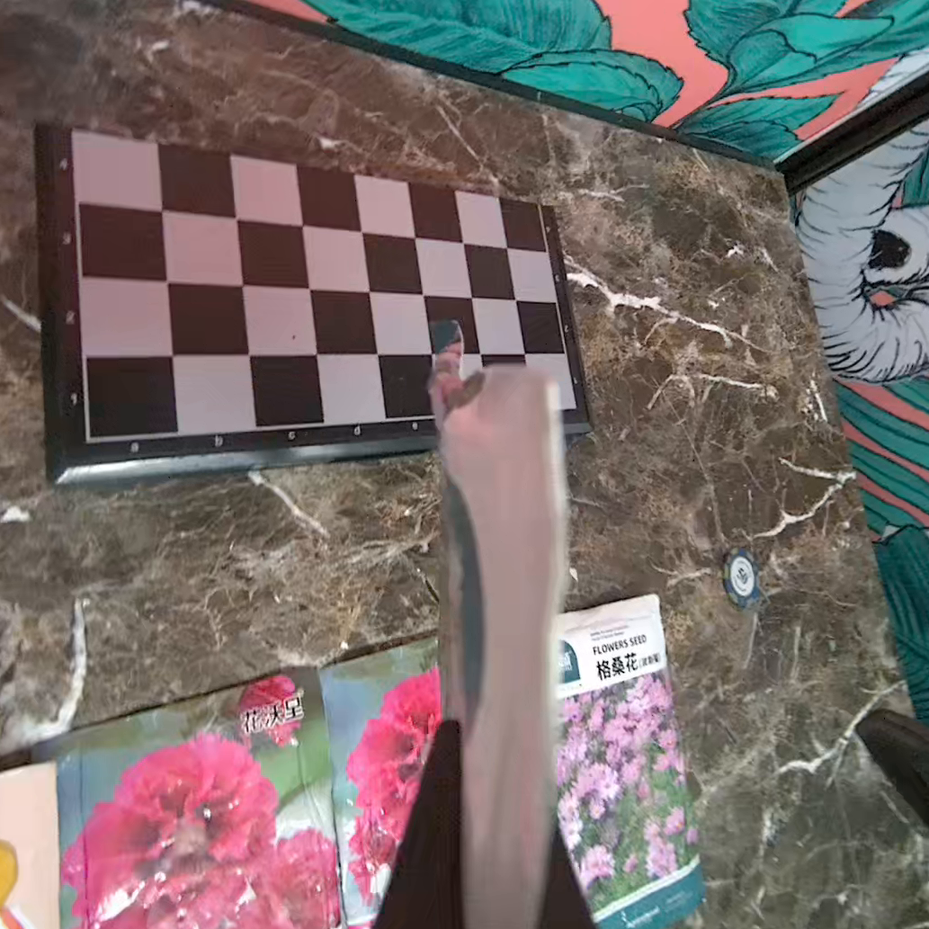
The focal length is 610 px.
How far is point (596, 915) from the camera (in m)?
0.329
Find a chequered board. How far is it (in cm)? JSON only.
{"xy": [262, 280], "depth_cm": 28.8}
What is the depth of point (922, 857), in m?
0.499
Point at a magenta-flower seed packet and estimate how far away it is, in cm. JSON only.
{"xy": [196, 786], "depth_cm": 25.3}
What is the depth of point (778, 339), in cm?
55.7
